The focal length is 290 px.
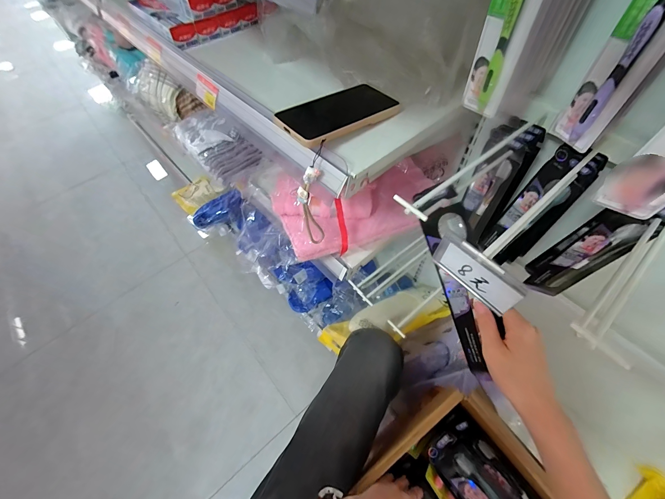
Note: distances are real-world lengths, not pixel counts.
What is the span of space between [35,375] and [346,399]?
119.8cm

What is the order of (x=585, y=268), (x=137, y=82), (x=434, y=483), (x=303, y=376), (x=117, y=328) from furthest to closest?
(x=117, y=328), (x=303, y=376), (x=137, y=82), (x=434, y=483), (x=585, y=268)

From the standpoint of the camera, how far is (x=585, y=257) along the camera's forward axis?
1.387 ft

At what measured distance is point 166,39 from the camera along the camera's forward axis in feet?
1.85

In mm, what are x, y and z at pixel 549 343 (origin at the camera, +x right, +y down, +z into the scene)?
(726, 316, 987)

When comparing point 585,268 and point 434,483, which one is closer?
point 585,268

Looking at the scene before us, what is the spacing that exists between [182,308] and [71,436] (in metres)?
0.48

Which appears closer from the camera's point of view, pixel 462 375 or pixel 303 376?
pixel 462 375

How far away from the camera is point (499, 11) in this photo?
0.890ft

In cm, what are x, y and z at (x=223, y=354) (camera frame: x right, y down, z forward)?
(-38.2, 36.6, 102.8)

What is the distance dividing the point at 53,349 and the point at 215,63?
115.2 centimetres

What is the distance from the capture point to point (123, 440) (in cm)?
92.9

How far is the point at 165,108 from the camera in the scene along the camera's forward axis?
2.491 ft

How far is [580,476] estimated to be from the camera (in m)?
0.24

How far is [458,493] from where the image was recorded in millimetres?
488

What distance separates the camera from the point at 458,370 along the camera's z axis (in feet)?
2.64

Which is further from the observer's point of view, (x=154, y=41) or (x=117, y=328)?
(x=117, y=328)

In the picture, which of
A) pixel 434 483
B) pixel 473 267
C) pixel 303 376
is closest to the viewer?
pixel 473 267

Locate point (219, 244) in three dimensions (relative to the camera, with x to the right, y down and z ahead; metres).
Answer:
(-0.462, -0.021, 1.201)

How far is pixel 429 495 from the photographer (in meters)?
0.49

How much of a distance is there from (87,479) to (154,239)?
2.766ft

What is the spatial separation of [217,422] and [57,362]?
0.63 metres

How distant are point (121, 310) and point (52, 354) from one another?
24.5 cm
